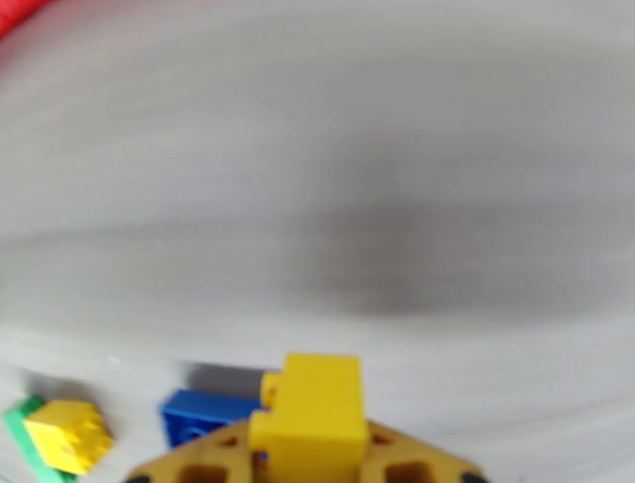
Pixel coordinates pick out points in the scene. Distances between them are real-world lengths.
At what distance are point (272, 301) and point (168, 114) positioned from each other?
0.09 m

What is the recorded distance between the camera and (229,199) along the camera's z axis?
0.467 ft

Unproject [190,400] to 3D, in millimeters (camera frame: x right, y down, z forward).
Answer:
(-53, 66, 143)

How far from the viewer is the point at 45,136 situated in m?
0.15

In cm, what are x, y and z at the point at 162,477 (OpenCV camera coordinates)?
(-3.0, 4.6, 5.9)

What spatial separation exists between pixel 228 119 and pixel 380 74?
5.9cm

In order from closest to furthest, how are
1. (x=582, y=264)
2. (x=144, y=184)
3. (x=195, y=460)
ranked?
(x=195, y=460), (x=582, y=264), (x=144, y=184)

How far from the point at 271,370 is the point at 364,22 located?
14.1 centimetres

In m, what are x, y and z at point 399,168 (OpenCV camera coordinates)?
(0.029, -0.026, 0.132)

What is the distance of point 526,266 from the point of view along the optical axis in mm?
129

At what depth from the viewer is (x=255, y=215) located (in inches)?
5.57

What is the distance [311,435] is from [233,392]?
10.0cm

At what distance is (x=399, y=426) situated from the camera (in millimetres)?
144

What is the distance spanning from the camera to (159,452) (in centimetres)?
16.7

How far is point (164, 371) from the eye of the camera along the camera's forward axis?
158mm

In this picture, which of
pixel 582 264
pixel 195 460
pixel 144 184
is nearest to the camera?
pixel 195 460

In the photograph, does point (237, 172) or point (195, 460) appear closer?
point (195, 460)

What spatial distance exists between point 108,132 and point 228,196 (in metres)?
0.07

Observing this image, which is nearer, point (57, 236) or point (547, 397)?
point (547, 397)

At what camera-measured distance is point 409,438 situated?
0.08 meters

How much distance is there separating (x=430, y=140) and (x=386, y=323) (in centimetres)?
6.9

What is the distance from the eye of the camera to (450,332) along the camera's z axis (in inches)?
5.37
